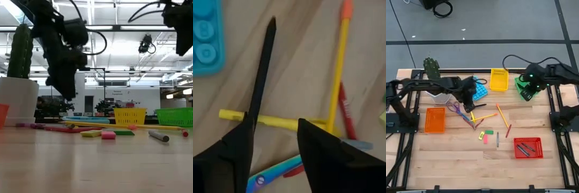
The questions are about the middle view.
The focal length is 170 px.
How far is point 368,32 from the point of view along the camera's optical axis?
0.230m

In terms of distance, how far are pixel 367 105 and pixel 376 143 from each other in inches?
2.05

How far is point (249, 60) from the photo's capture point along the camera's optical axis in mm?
178

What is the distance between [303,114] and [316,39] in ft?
0.282

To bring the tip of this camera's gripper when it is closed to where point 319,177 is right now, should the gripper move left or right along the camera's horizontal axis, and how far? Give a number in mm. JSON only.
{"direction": "right", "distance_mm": 20}

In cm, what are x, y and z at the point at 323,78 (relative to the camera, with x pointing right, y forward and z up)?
(3.8, 20.9, 2.1)

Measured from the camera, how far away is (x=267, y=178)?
0.591ft

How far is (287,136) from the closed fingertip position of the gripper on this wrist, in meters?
0.089

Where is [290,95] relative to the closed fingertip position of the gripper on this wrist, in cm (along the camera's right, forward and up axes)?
(0.8, 8.6, 2.1)

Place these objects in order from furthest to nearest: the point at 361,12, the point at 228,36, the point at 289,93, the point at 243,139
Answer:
1. the point at 361,12
2. the point at 289,93
3. the point at 228,36
4. the point at 243,139

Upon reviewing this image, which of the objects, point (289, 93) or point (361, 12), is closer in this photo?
point (289, 93)

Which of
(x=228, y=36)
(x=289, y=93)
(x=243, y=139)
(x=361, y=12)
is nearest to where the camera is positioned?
(x=243, y=139)

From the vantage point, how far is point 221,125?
169 millimetres

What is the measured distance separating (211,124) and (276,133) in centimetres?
7.0

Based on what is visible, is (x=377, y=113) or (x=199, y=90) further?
(x=377, y=113)

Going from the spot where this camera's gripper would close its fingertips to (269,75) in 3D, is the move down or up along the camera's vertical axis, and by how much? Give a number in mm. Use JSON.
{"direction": "up", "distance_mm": 42}

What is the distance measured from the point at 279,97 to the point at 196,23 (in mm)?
107

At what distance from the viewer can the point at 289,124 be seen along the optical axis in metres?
0.190

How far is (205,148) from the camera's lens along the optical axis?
0.164m

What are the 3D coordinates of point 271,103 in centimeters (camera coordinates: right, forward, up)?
(-2.1, 18.8, -0.8)

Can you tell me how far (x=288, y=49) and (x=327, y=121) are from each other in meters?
0.091

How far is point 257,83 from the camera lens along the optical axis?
0.565 ft

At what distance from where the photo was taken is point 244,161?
7.2 cm

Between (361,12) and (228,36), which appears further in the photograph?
(361,12)

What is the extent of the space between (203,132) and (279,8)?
0.152 meters

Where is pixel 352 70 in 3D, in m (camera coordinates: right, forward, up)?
(0.075, 0.224, 0.031)

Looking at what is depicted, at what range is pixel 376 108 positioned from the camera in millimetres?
238
